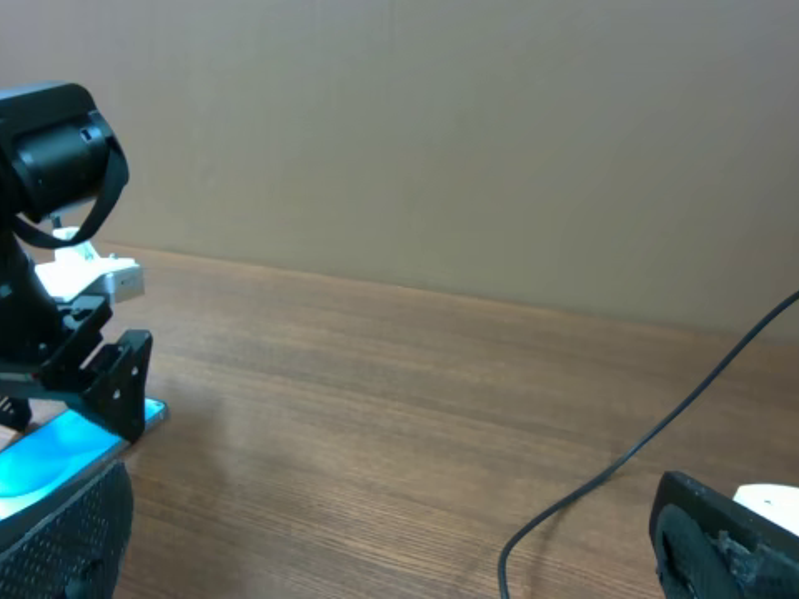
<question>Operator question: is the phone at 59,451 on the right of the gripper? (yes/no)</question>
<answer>No</answer>
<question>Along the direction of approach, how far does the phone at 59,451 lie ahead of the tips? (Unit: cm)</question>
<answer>21.2 cm</answer>
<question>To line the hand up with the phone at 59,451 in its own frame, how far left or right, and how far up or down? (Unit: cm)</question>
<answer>22.6 cm left, 17.3 cm down</answer>
